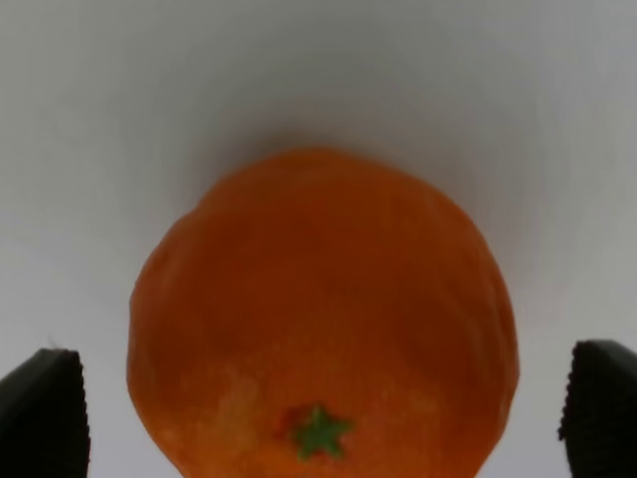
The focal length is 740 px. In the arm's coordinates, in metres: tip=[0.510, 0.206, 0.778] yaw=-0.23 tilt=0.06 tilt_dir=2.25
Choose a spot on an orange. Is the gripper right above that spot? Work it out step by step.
Orange: pixel (322, 307)
Spot straight below the gripper: (322, 371)
Offset right in the picture: about 0.000 m
Offset up in the picture: about 0.009 m
Picture right, in the arm's axes = (cos(yaw), sin(yaw)) = (cos(-0.23), sin(-0.23)) = (0.974, -0.228)
Picture up, in the arm's axes = (-sin(yaw), cos(yaw)) = (0.228, 0.974)
Move = offset right * picture right + offset up * picture up = 0.000 * (0.974, -0.228) + 0.009 * (0.228, 0.974) = (0.002, 0.009) m
Target = tip + move = (0.510, 0.206) + (0.002, 0.009) = (0.512, 0.215) m
Distance to move = sqrt(0.002^2 + 0.009^2) = 0.009 m
Lined up (within 0.02 m)? 0.009 < 0.02, so yes
